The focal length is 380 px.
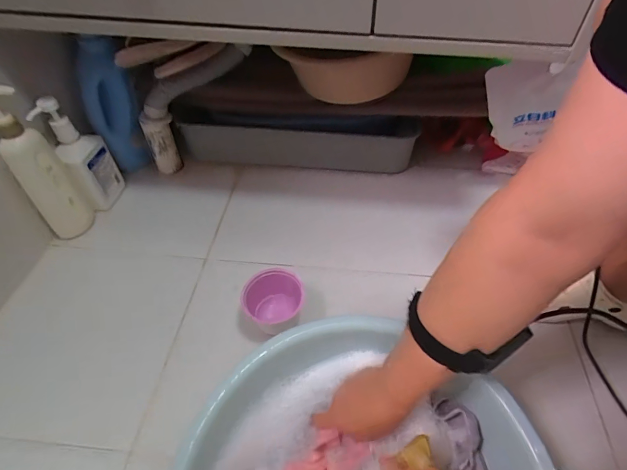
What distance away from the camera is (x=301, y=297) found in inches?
22.14

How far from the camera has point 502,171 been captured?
77.0 cm

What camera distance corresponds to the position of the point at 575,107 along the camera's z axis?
0.22 metres

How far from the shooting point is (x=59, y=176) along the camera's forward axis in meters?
0.64

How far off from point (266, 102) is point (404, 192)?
326mm

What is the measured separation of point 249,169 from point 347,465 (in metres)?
0.60

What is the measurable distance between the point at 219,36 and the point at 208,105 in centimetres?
26.4

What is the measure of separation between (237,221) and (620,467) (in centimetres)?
65.1

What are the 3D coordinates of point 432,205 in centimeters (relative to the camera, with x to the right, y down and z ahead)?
(23.3, -5.9, 73.0)

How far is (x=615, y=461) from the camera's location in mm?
431

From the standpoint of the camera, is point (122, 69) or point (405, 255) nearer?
point (405, 255)

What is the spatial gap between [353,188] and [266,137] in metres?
0.20

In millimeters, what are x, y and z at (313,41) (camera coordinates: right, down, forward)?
(2, -242, 477)

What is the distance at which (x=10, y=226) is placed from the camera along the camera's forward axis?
2.115 feet

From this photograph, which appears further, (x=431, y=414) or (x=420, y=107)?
(x=420, y=107)

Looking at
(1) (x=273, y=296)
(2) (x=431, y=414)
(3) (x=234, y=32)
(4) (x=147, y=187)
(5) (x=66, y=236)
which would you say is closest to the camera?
(2) (x=431, y=414)

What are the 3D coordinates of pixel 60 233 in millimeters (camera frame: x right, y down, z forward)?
(-428, -3, 678)

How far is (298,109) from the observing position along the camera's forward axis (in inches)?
29.08

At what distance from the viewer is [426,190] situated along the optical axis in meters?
0.77

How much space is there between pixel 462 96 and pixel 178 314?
0.61 metres

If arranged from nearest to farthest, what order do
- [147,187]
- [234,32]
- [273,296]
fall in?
[234,32] < [273,296] < [147,187]

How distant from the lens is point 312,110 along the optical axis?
0.73 meters

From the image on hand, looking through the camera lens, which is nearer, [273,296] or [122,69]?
[273,296]
